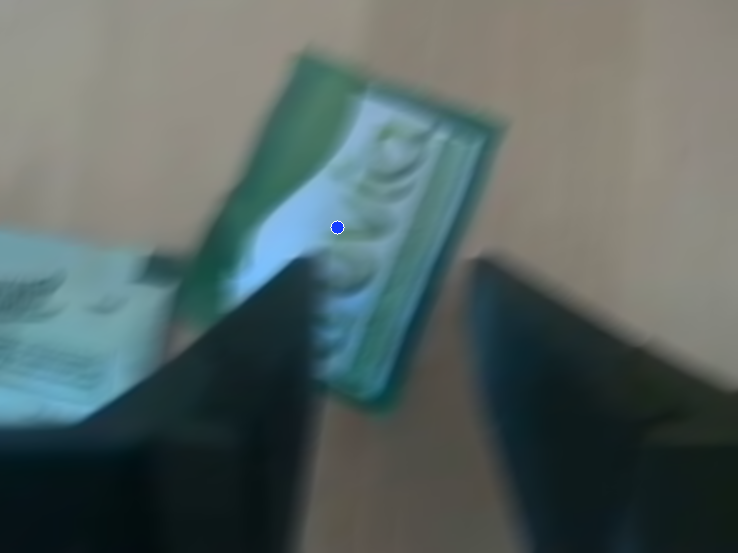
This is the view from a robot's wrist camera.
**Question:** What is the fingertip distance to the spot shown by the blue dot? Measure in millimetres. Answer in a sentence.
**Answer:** It's 16 mm.

